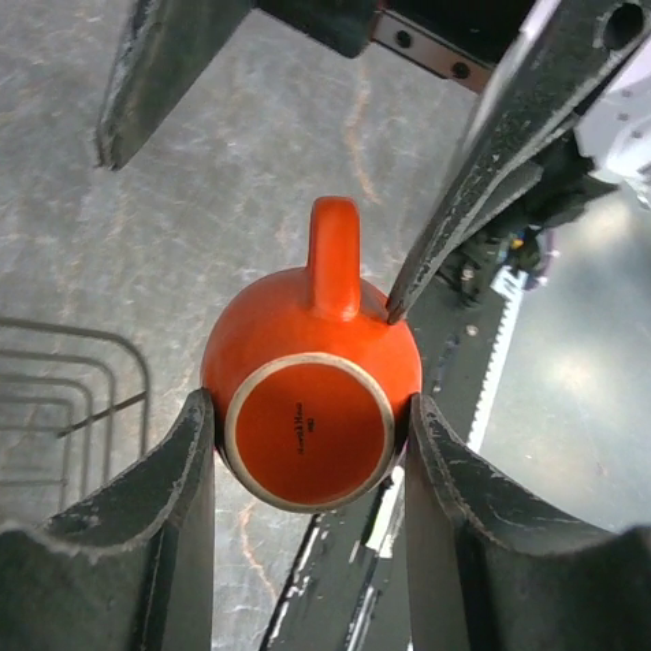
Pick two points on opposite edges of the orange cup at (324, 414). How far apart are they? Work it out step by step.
Actual span ≈ 5.9 cm
Edge pixels: (264, 278), (360, 494)
Span in pixels = √((360 − 264)² + (494 − 278)²) = 236 px
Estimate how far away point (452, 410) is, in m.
0.531
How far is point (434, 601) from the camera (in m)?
0.087
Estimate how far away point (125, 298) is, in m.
0.398
